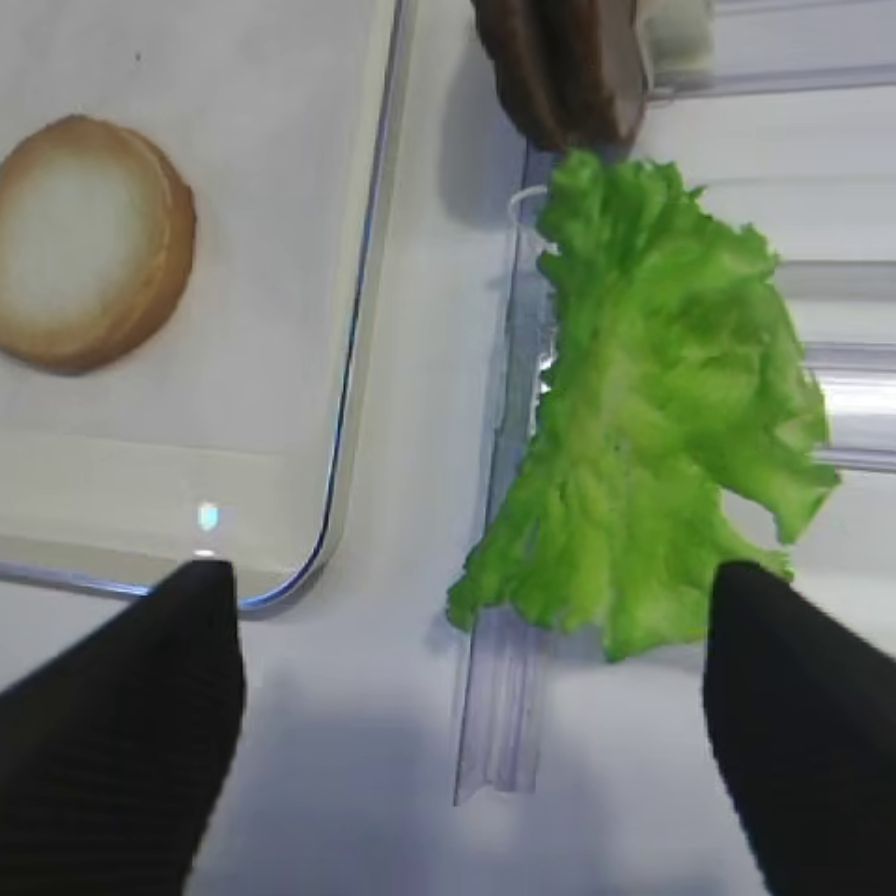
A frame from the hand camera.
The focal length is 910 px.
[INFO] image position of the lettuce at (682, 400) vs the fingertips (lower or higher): higher
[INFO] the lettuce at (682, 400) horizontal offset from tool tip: 4 cm right
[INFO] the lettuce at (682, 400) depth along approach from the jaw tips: 8 cm
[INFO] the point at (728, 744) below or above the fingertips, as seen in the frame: below
